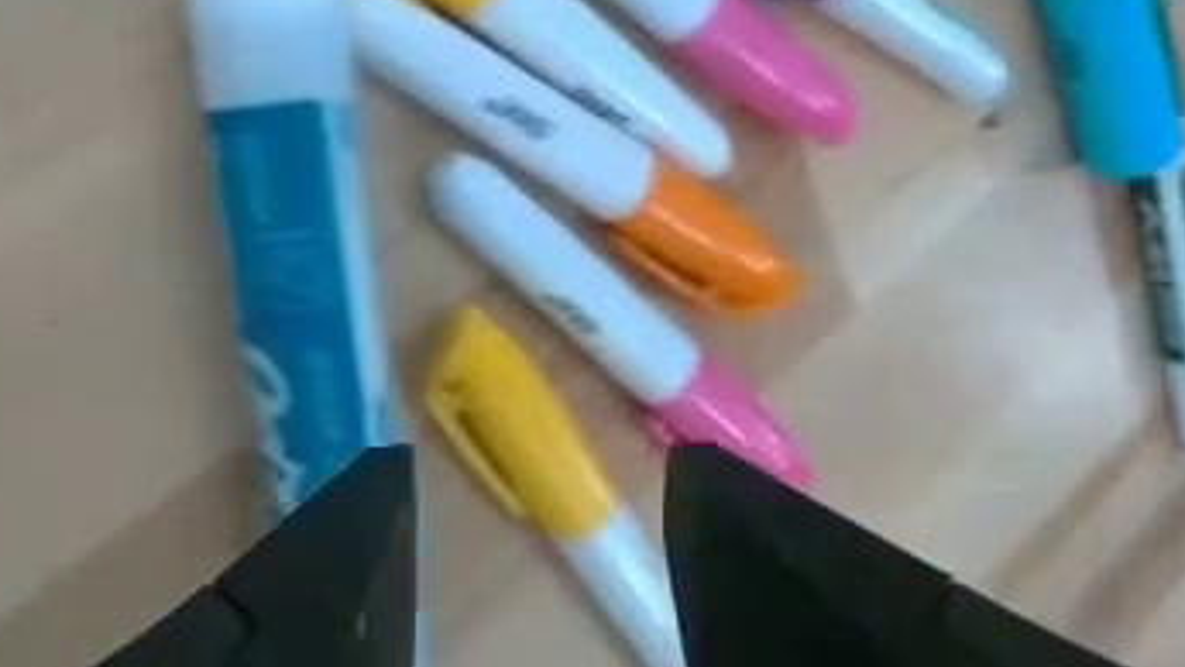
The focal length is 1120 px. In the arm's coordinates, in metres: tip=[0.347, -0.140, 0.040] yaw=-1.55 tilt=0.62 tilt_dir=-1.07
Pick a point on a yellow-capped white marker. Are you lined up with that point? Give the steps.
Yellow-capped white marker: pixel (540, 465)
Going straight down, the gripper lands at: (332, 425)
Error right in the image ≈ 0.029 m
Error up in the image ≈ -0.008 m
Image right, in the arm's axes = (cos(yaw), sin(yaw)) = (cos(-1.55), sin(-1.55)) = (0.021, -1.000)
Image up, in the arm's axes = (-sin(yaw), cos(yaw)) = (1.000, 0.021)
Move = error right · image right + error up · image up = 0.029 · (0.021, -1.000) + (-0.008) · (1.000, 0.021) = (-0.007, -0.029) m
Target = tip + move = (0.347, -0.140) + (-0.007, -0.029) = (0.340, -0.169) m
Length of the move = √((-0.007)² + (-0.029)²) = 0.030 m
Lined up (within 0.02 m)? 0.030 ≥ 0.02, so no
